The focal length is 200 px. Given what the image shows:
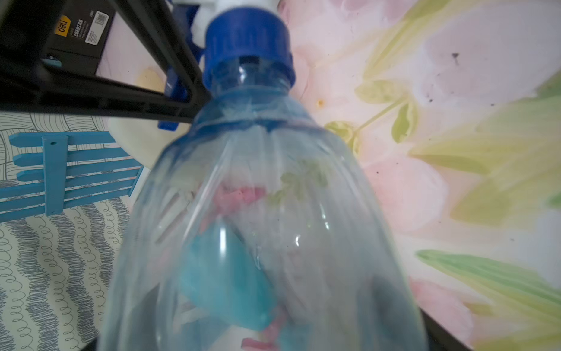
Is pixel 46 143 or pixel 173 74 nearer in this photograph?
pixel 173 74

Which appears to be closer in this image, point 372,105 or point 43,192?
point 372,105

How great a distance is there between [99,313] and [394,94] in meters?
0.68

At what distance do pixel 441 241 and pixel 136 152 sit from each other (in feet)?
1.06

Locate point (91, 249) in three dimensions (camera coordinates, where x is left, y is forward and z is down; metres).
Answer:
(0.454, 0.471, 0.166)

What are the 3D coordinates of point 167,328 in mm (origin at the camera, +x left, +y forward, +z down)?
(49, 87, 62)

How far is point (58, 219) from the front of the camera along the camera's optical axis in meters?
0.44

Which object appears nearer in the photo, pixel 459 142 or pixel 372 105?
pixel 459 142

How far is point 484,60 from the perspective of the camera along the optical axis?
125 mm

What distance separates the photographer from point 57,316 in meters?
0.41

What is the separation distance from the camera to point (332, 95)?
17.8 cm

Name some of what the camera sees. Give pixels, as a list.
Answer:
- blue collar [247, 43]
- clear bottle [270, 200]

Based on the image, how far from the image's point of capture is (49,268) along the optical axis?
41.4 centimetres

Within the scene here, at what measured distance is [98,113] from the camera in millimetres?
68

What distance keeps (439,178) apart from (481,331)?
0.10m

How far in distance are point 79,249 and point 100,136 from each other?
35.4 cm

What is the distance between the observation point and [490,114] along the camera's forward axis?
12.8 cm

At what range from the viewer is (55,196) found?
0.32 meters
